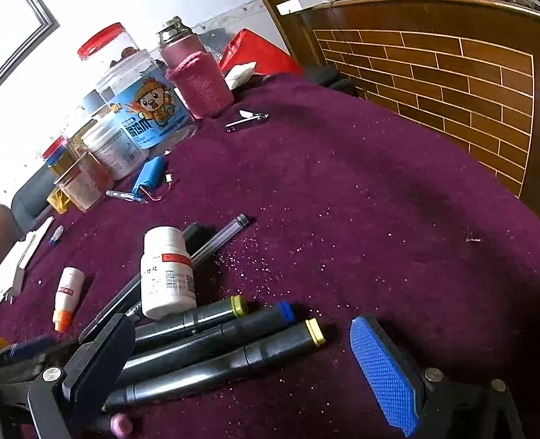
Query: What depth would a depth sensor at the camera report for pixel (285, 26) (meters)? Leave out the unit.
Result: 1.235
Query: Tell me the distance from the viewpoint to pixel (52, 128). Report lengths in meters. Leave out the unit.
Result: 1.246
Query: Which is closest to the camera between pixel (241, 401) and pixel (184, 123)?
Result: pixel (241, 401)
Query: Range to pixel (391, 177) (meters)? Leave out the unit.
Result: 0.174
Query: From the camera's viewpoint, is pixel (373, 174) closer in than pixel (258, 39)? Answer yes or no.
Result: Yes.
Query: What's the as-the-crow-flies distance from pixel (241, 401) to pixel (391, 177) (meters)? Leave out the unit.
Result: 0.165
